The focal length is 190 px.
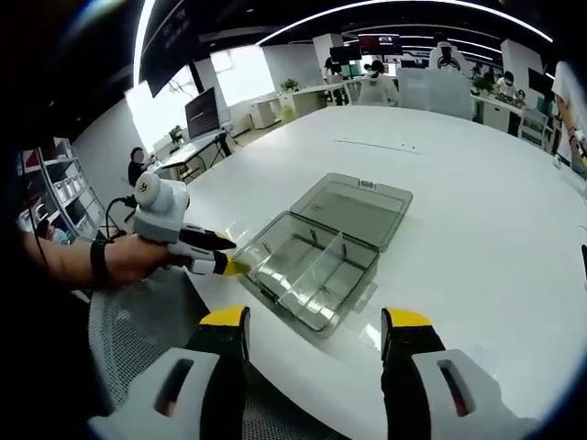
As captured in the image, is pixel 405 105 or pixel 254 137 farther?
pixel 254 137

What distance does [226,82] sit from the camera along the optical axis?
3572 mm

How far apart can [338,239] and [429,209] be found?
0.19 m

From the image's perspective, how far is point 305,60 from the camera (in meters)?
4.49

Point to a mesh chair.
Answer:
(138,339)

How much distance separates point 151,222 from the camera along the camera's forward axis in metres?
0.16

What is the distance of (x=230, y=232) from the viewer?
1.239 feet

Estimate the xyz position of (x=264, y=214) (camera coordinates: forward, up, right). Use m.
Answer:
(0.392, 0.018, -0.091)

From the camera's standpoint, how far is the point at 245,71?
12.248ft

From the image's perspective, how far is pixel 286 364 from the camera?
0.575 feet

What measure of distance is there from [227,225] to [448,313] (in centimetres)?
42.6

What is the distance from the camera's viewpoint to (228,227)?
1.284 ft

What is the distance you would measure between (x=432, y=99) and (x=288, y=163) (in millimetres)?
981

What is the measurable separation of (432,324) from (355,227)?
174mm

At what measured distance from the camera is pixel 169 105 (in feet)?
9.18

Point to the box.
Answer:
(316, 261)

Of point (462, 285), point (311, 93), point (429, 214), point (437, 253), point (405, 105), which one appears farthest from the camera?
point (311, 93)

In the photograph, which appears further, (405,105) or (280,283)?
(405,105)

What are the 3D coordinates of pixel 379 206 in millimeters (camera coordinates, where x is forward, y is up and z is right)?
(307, 28, 117)
